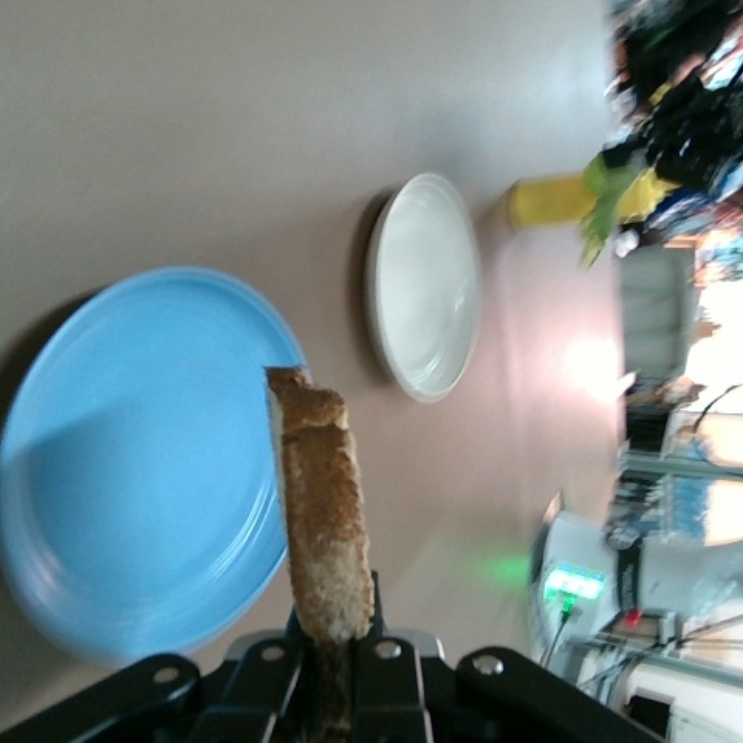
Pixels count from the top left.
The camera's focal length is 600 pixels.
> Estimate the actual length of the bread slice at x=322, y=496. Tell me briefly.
Maybe 6.4cm.
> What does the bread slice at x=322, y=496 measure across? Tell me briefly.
Best guess: 1.7cm.
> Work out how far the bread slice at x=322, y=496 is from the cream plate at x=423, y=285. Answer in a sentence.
The distance is about 47.6cm.
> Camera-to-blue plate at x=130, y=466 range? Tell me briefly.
Around 30.3cm.
